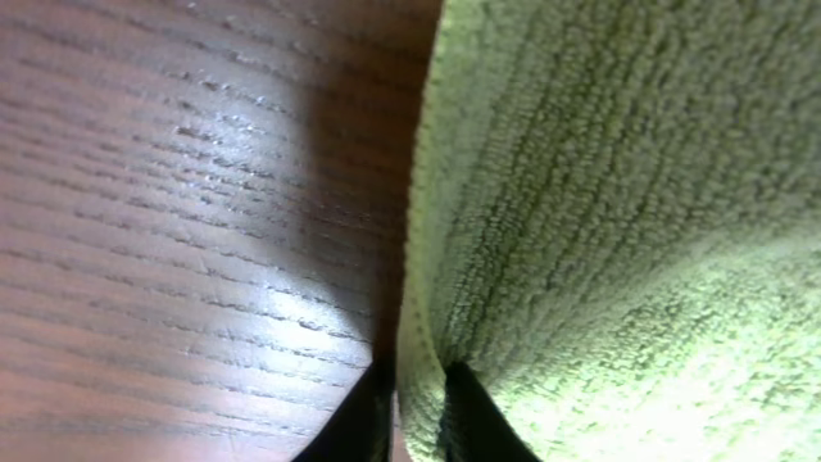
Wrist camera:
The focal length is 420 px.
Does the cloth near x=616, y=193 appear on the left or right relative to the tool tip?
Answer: Right
